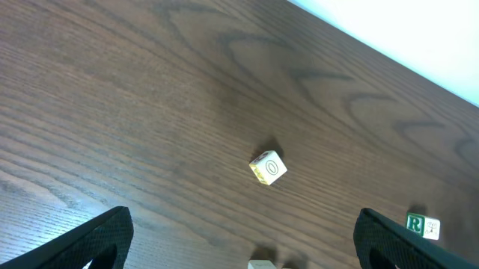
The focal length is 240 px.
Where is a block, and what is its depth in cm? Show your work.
Pixel: (268, 167)
Endpoints: (260, 156), (277, 179)
Span in pixels = sqrt((277 - 260)^2 + (179 - 156)^2) = 29 px
Actual span ≈ 3.4 cm
Distance = focal length * actual span / span in pixels = 240 * 3.4 / 29 = 28.1 cm
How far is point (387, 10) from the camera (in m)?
0.333
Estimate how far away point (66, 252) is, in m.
0.062
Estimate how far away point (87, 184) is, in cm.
26.4
